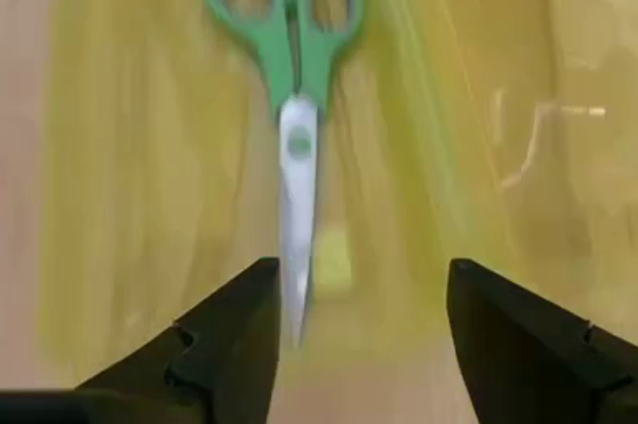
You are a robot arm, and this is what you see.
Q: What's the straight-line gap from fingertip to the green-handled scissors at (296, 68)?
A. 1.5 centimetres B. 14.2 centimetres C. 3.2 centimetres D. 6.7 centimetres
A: B
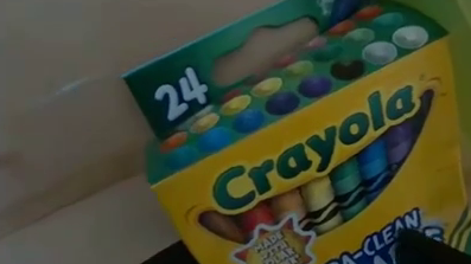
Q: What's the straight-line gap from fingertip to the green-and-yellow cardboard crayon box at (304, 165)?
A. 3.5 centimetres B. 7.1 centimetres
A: A
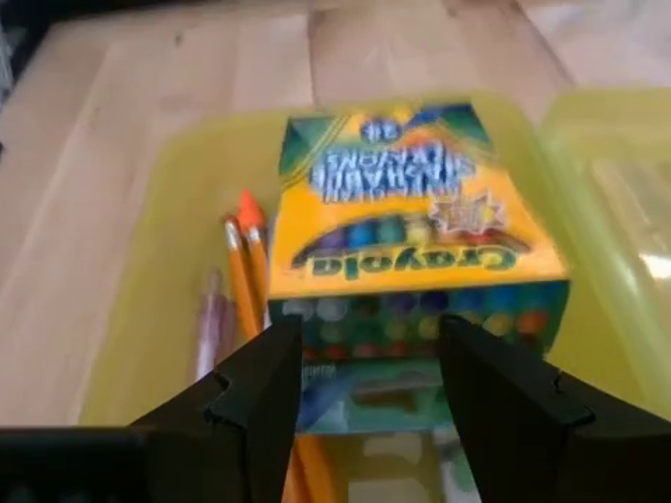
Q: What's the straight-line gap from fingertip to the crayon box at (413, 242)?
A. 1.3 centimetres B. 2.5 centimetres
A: B
